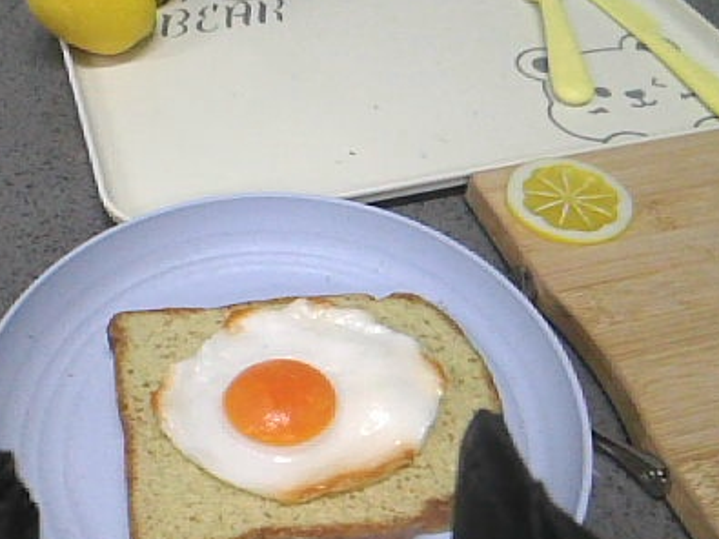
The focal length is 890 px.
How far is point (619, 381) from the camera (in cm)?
35.2
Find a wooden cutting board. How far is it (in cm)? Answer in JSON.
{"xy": [705, 315], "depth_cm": 37.4}
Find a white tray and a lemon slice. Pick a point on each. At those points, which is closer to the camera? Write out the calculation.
White tray: pixel (374, 81), depth ≈ 51.3 cm
Lemon slice: pixel (567, 199), depth ≈ 41.7 cm
Depths: 41.7 < 51.3
Closer: lemon slice
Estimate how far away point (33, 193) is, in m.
0.446
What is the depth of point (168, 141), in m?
0.473
